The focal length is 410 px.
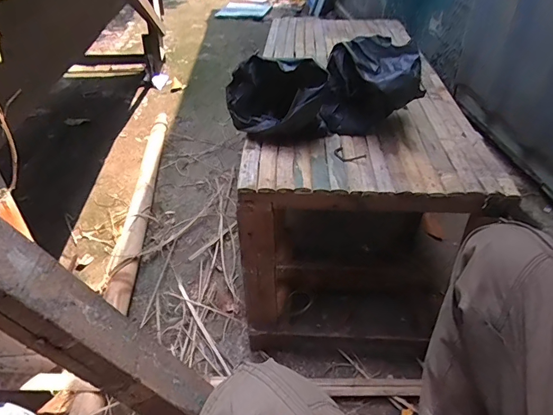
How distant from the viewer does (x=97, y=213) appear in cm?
130.4

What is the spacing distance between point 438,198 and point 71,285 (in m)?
0.543

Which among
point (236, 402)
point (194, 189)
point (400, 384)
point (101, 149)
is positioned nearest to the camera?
point (236, 402)

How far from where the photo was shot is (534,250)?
48.2 cm

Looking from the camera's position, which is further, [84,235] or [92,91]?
[92,91]

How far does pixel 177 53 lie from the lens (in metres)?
2.539

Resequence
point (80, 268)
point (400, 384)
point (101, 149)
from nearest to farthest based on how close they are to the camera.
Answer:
point (400, 384)
point (80, 268)
point (101, 149)

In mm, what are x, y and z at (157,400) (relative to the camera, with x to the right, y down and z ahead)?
(-123, 201, 428)

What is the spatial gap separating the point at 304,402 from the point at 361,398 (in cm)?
53.0

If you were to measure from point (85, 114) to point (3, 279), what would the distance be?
174.6cm

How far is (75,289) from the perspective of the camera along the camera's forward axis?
0.379m

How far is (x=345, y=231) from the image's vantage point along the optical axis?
1176 millimetres

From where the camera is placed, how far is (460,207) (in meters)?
0.680

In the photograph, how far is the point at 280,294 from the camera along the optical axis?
0.931 meters

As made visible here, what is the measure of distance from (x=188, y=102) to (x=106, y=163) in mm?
627

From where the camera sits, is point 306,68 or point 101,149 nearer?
point 306,68

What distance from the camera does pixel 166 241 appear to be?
1194mm

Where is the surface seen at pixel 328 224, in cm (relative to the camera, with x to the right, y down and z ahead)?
(15.1, 5.0, 118.4)

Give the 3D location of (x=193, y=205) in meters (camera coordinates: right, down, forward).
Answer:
(-0.269, -0.008, 1.339)

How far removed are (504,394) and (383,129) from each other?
495mm

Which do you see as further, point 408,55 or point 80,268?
point 80,268

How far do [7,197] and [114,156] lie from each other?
0.935 m

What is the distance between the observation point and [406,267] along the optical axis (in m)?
1.059
